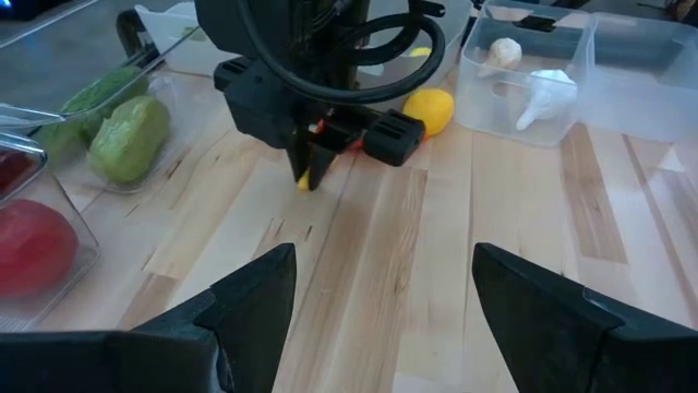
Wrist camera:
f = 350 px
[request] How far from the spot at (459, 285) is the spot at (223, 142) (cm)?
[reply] 29.0 centimetres
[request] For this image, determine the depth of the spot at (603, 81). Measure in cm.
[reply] 37.7 centimetres
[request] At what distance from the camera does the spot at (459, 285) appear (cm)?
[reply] 28.1 centimetres
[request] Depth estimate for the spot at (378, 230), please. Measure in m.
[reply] 0.316 metres
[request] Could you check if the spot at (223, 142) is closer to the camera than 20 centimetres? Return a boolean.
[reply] false
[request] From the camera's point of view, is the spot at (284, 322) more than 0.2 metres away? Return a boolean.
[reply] false
